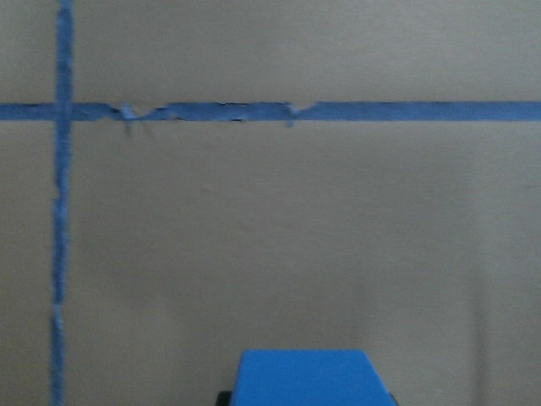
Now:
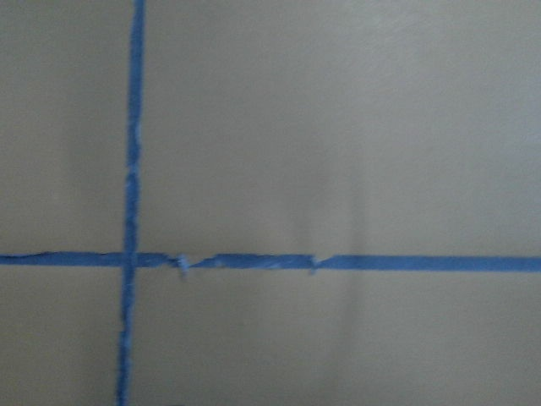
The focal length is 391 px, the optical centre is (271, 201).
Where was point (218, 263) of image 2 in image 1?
[172, 114]
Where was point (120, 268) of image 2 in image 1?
[52, 122]
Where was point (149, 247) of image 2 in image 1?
[86, 96]
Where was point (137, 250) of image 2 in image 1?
[72, 100]
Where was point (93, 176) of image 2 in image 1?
[20, 10]
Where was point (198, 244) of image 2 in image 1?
[147, 91]
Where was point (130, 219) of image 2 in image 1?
[65, 62]
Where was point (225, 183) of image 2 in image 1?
[180, 14]
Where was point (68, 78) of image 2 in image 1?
out of view
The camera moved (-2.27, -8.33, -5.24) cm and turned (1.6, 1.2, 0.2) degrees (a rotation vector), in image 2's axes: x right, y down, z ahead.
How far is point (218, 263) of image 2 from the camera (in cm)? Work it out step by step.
Match in image 1: (172, 114)
Lens distortion: small
Without the rotation = (172, 114) rotated by (-1.6, -1.2, -0.2) degrees = (164, 125)
Disparity in y = 125 - 263 = -138 px
Pixels from centre = 125 - 201 = -76 px
Depth = (focal length * move down - pixels from centre * move ahead) / disparity = (391 * (-8.33) - (-76) * (-5.24)) / (-138) = (-3257.03 - 398.24) / (-138) = -3655.27 / (-138) = 26.5 cm
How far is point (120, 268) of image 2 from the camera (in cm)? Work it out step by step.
Match in image 1: (52, 122)
Lens distortion: small
Without the rotation = (52, 122) rotated by (-1.6, -1.2, -0.2) degrees = (42, 133)
Disparity in y = 133 - 268 = -135 px
Pixels from centre = 133 - 201 = -68 px
Depth = (focal length * move down - pixels from centre * move ahead) / disparity = (391 * (-8.33) - (-68) * (-5.24)) / (-135) = (-3257.03 - 356.32) / (-135) = -3613.35 / (-135) = 26.8 cm
